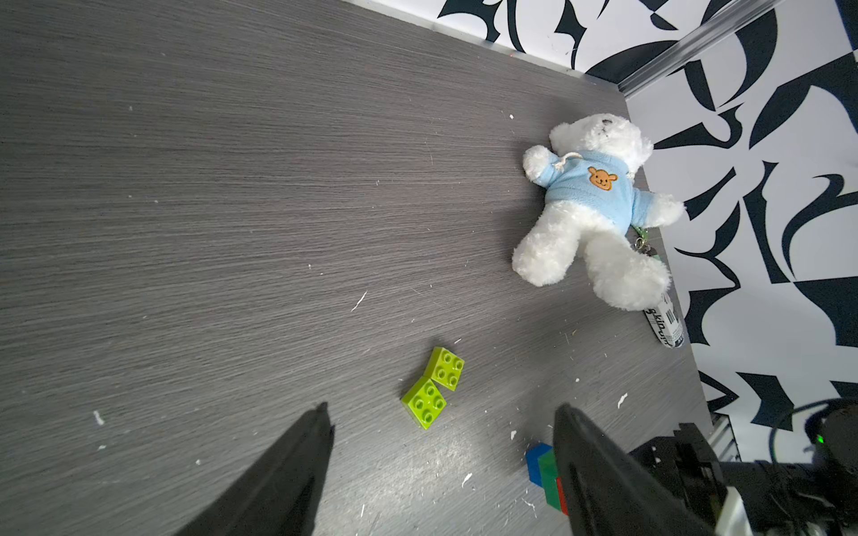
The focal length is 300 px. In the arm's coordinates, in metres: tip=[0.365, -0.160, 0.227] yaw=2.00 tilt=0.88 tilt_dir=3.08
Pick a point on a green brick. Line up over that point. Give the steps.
Green brick: pixel (424, 403)
Spot straight below the gripper: (321, 377)
Gap right in the image ≈ 0.096 m
Gap up in the image ≈ -0.024 m
Image right, in the arm's axes = (cos(yaw), sin(yaw)) = (cos(2.00), sin(2.00)) = (-0.416, 0.909)
Image up, in the arm's axes = (-sin(yaw), cos(yaw)) = (-0.909, -0.416)
Move = gap right × image right + gap up × image up = 0.096 × (-0.416, 0.909) + (-0.024) × (-0.909, -0.416) = (-0.018, 0.097) m
New position = tip + move = (0.365, -0.160) + (-0.018, 0.097) = (0.347, -0.063) m
Distance to move = √((-0.018)² + 0.097²) = 0.099 m
Lined up before moving (within 0.02 m)? 0.099 ≥ 0.02, so no
